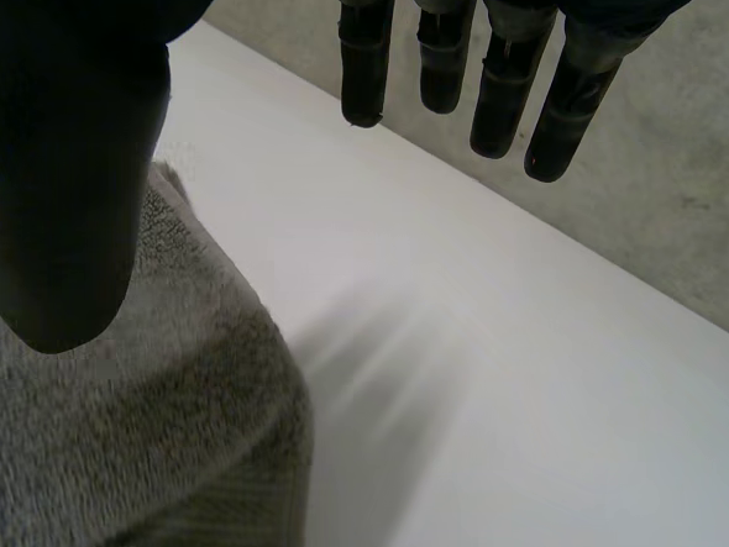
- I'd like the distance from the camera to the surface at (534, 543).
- about 0.305 metres
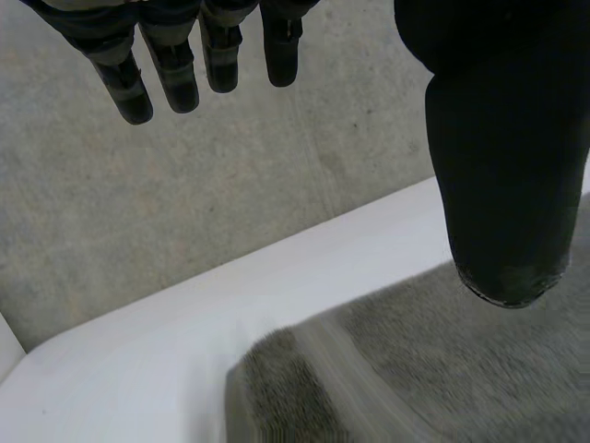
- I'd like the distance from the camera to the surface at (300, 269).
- about 0.537 metres
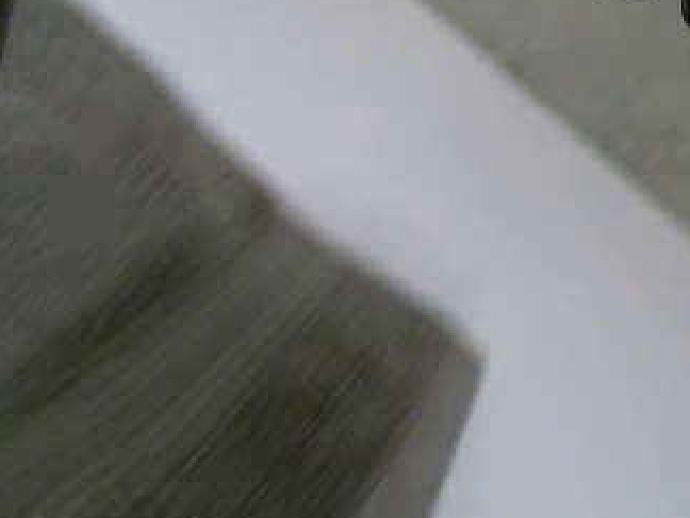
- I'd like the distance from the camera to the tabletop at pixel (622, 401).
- about 0.478 metres
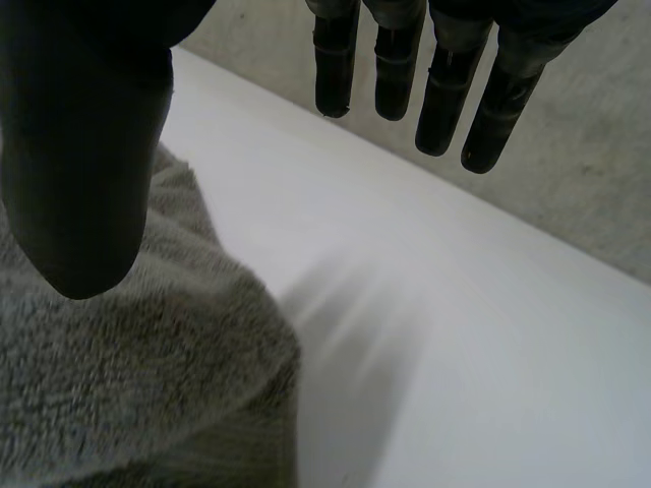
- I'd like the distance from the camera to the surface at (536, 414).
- about 0.335 metres
